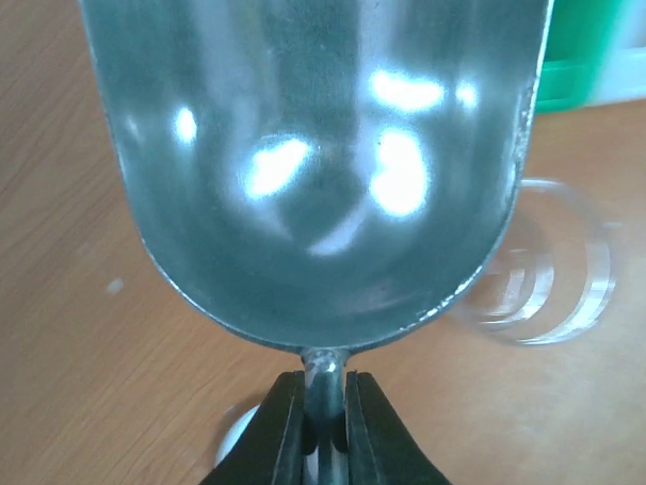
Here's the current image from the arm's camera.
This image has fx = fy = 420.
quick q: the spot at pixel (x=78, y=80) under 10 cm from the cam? No.
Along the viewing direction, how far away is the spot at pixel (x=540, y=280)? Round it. 25 cm.
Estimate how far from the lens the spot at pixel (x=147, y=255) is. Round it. 27 cm.
